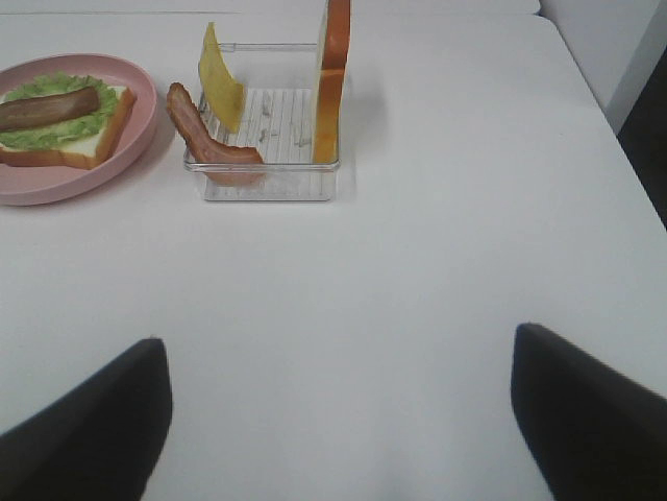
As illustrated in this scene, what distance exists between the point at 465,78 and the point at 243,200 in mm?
301

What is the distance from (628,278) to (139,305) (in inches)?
15.35

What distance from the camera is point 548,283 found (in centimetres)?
41.9

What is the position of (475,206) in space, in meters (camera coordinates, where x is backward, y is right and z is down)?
(-0.474, 0.129, -0.023)

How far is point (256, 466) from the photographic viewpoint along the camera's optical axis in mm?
330

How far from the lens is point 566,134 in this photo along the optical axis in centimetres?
53.7

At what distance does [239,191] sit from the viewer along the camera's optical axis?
1.542ft

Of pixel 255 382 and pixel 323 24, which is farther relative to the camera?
pixel 323 24

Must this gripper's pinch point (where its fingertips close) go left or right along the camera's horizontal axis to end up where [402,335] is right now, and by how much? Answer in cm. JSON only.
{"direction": "right", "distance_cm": 5.1}

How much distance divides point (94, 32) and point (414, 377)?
0.574 metres

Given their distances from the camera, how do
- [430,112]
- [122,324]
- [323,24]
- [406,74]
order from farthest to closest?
[406,74], [430,112], [323,24], [122,324]

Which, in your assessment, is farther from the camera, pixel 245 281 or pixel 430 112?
pixel 430 112

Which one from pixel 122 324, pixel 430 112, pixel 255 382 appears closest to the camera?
pixel 255 382

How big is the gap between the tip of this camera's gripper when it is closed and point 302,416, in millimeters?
248

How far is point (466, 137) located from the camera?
0.535 m

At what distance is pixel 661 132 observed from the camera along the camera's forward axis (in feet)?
1.877

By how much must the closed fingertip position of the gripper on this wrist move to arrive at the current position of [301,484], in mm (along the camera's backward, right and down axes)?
(-202, -20, 125)

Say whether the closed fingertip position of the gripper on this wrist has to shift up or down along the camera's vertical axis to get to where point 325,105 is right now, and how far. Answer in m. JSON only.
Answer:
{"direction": "up", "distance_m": 0.137}

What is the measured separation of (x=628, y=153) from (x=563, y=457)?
575 mm

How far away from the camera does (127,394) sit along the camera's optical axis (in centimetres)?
9.7

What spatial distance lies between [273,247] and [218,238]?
0.163 feet

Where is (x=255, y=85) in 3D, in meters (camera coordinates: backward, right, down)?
(-0.587, -0.088, -0.164)

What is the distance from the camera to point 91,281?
0.422m

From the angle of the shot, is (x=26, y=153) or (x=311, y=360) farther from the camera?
(x=26, y=153)

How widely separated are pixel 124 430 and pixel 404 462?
0.272 m

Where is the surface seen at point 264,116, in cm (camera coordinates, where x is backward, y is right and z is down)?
(-55.6, -7.4, -12.2)

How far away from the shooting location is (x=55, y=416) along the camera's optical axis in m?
0.084
